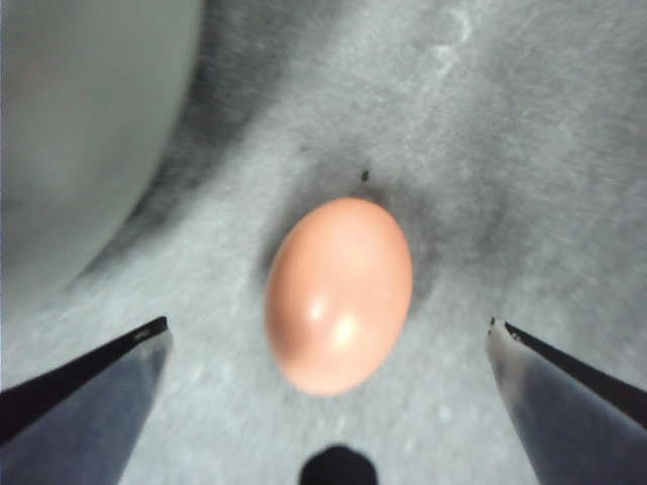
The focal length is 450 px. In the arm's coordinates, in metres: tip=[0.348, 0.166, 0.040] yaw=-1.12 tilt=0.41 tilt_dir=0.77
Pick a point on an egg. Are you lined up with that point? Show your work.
Egg: at (340, 296)
Spot straight below the gripper: (331, 328)
Gap right in the picture ≈ 0.003 m
Gap up in the picture ≈ 0.010 m
Picture right, in the arm's axes = (cos(yaw), sin(yaw)) = (cos(-1.12), sin(-1.12)) = (0.436, -0.900)
Picture up, in the arm's axes = (-sin(yaw), cos(yaw)) = (0.900, 0.436)
Move = gap right * picture right + gap up * picture up = 0.003 * (0.436, -0.900) + 0.010 * (0.900, 0.436) = (0.010, 0.002) m
Goal = tip + move = (0.348, 0.166) + (0.010, 0.002) = (0.358, 0.168) m
Distance to move = sqrt(0.010^2 + 0.002^2) = 0.010 m
Lined up (within 0.02 m)? 0.010 < 0.02, so yes
